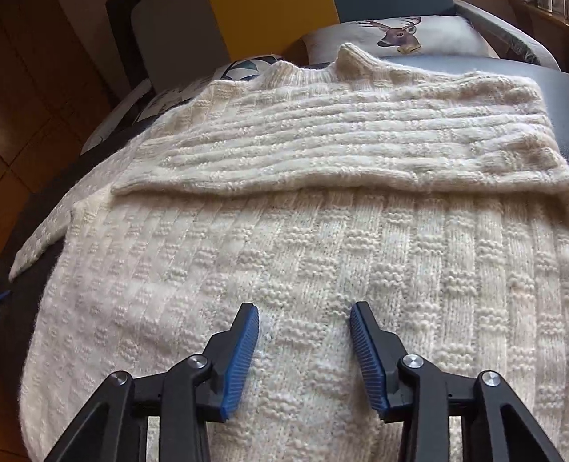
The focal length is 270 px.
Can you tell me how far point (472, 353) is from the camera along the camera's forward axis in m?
0.087

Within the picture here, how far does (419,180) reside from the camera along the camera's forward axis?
0.136 meters

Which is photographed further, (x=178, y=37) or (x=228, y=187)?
(x=178, y=37)

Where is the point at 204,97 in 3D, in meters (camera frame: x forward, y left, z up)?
(0.287, 0.096, 0.157)

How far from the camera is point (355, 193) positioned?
0.154 meters

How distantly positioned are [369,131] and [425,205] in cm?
6.8

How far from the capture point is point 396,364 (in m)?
0.075

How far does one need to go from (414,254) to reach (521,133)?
0.119 meters

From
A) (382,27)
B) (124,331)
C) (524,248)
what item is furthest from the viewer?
(382,27)

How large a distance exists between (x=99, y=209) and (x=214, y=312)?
20.4 cm

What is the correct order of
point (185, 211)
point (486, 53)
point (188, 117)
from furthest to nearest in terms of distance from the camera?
point (486, 53) → point (188, 117) → point (185, 211)

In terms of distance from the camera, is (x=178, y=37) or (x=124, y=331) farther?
(x=178, y=37)

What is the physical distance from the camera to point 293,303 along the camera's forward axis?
132mm

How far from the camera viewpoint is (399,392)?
0.065 metres

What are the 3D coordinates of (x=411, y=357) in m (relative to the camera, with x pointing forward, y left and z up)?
(0.074, -0.040, -0.041)

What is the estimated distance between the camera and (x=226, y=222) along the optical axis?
175 mm

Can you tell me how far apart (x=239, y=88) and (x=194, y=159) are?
0.440ft

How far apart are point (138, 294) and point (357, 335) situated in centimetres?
14.3

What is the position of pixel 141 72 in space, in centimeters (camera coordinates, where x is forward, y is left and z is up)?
(88.3, 60.6, 65.6)

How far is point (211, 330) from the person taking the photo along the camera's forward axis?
0.438 ft

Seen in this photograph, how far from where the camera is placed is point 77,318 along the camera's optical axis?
0.171 m

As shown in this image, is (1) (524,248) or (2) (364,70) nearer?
(1) (524,248)
